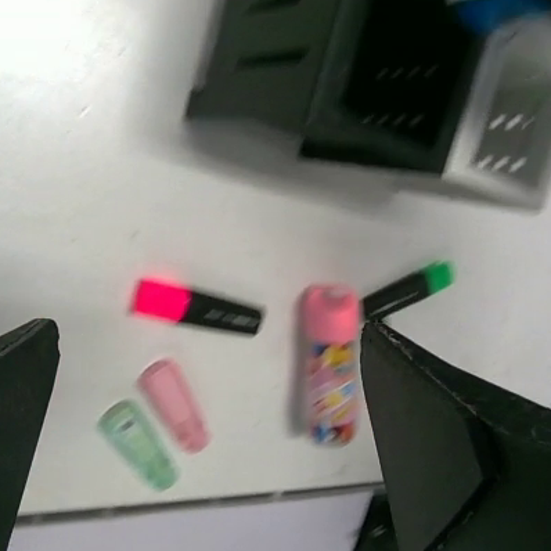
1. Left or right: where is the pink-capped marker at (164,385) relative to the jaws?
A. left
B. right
A. left
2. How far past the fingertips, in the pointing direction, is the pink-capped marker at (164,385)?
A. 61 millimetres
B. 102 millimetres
B. 102 millimetres
